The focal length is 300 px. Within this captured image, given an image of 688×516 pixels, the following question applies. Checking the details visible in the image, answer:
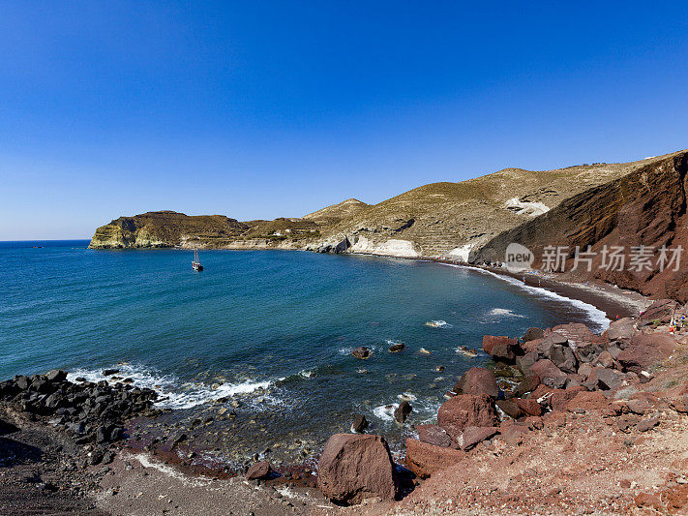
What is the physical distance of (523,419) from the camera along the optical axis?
14.9m

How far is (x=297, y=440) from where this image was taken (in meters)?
14.2

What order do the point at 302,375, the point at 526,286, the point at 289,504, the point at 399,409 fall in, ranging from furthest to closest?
the point at 526,286 > the point at 302,375 > the point at 399,409 > the point at 289,504

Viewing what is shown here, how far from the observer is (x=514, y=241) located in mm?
67274

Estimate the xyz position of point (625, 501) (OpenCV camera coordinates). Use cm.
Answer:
(703, 613, 774)

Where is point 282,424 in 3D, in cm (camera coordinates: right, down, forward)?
(-328, 870, 1536)

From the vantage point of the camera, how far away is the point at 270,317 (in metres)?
33.9

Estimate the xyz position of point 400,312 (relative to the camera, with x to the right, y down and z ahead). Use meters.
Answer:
(6.53, 6.50, 35.56)

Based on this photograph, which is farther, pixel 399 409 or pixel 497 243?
pixel 497 243

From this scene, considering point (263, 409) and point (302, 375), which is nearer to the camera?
point (263, 409)

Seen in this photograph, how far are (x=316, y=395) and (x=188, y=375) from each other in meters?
9.52

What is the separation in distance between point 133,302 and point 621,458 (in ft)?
160

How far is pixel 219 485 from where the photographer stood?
11623 millimetres

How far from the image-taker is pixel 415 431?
590 inches

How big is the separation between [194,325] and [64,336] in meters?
11.3

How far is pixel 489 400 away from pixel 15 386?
27.4 m

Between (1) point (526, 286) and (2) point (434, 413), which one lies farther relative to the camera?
(1) point (526, 286)

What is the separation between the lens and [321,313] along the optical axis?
3540cm

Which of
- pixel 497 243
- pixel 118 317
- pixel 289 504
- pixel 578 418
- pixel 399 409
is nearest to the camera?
pixel 289 504

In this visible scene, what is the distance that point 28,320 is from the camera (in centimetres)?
3110

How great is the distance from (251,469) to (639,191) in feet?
187

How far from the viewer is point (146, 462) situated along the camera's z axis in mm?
12843

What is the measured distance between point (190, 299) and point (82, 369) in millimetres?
21579
